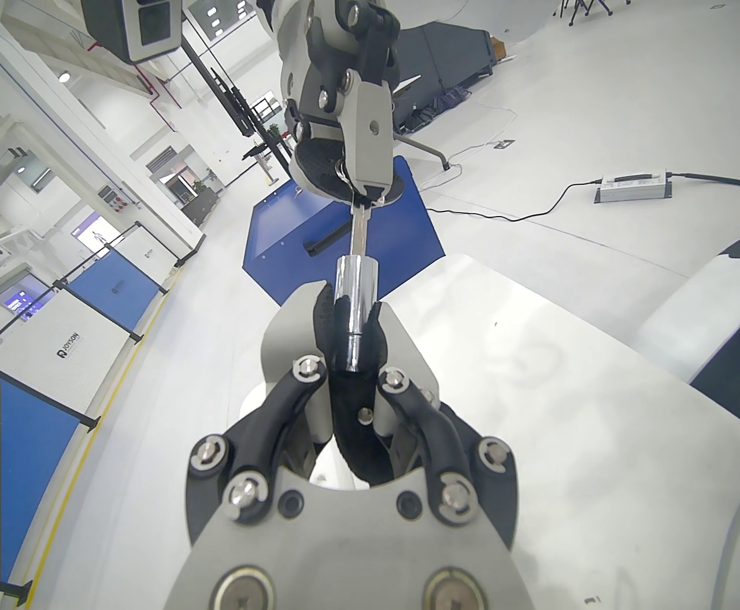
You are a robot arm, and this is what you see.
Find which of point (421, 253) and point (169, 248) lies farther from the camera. Point (169, 248).
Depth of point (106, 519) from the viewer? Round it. 157 centimetres.
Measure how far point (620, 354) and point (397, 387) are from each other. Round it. 37 centimetres.
